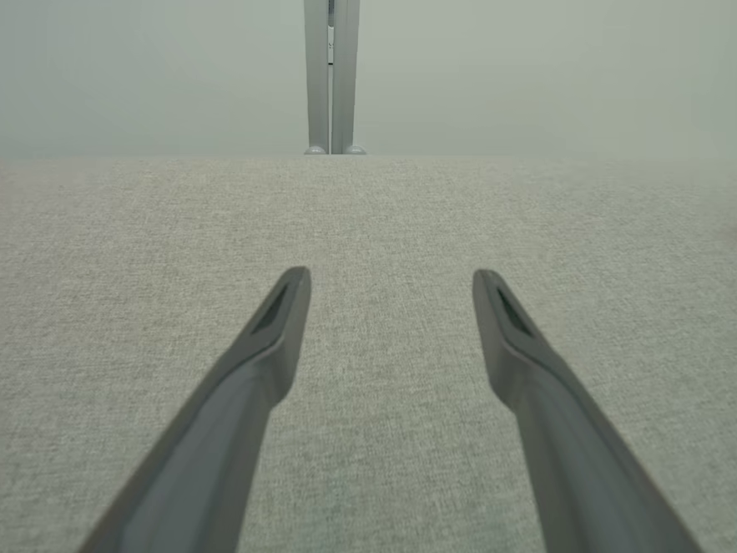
Find the depth of the point at (598, 68).
=> The camera is 69 cm from the point at (598, 68).
Which object has the greater depth, the point at (576, 447) or the point at (712, 281)?
=> The point at (712, 281) is farther.
nearer the camera? the point at (579, 337) or the grey post at (342, 64)
=> The nearer one is the point at (579, 337).
What is the depth value of the point at (605, 506)?
=> Approximately 6 cm.
What's the distance from my viewpoint to the point at (528, 18)?
=> The point at (528, 18) sits about 61 cm away.
Please tell me the depth of the point at (85, 104) as seen from the camera.
=> Estimated at 58 cm.
What's the as-the-crow-flies distance from the point at (712, 281) to the grey post at (342, 64)?
=> Best guess: 55 cm.
